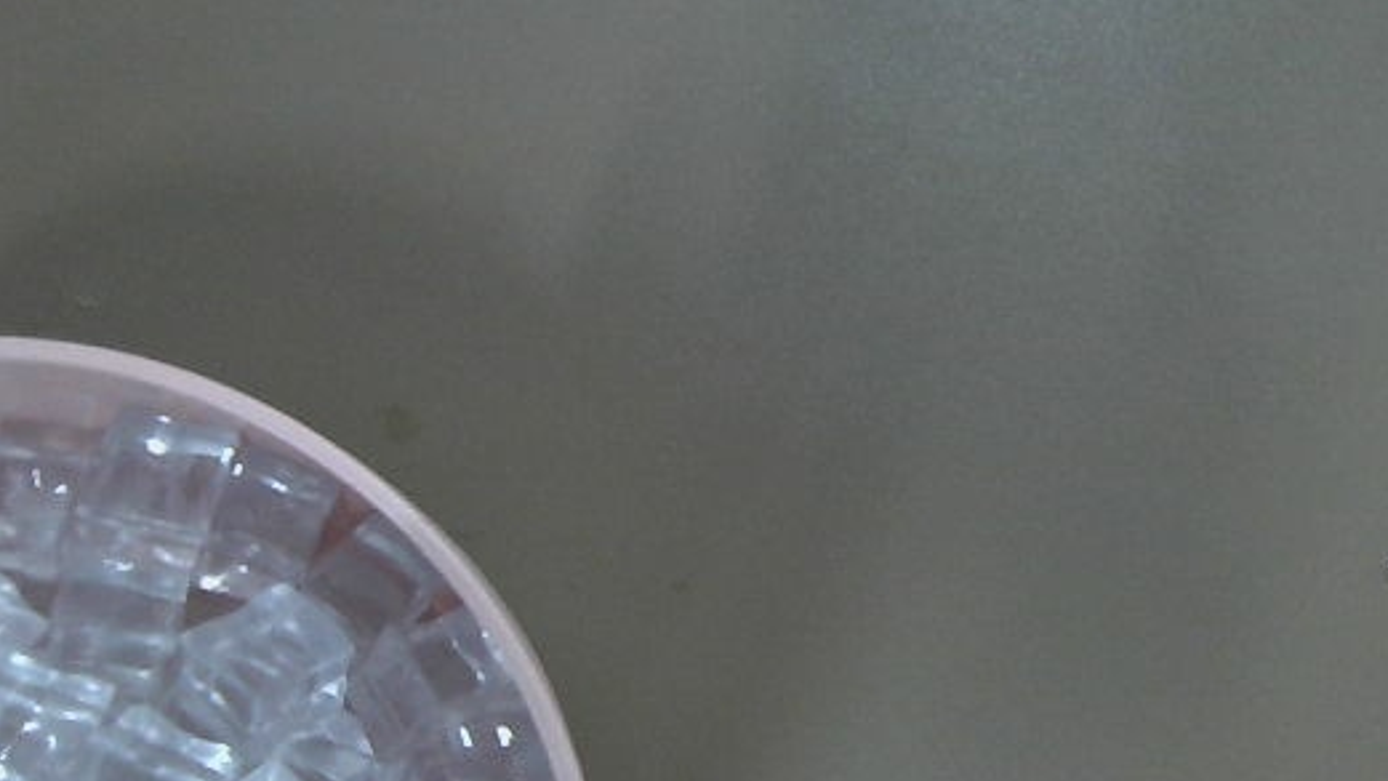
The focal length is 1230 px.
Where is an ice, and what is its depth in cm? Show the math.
Position in the image: (273, 507)
Edges: (217, 512), (312, 548)
Size in the image = sqrt((312 - 217)^2 + (548 - 512)^2) = 102 px
True size ≈ 1.9 cm
Distance from the camera = focal length * true size / size in the image = 1230 * 1.9 / 102 = 22.9 cm
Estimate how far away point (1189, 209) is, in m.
0.295
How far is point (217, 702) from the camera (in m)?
0.233
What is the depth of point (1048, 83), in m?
0.297
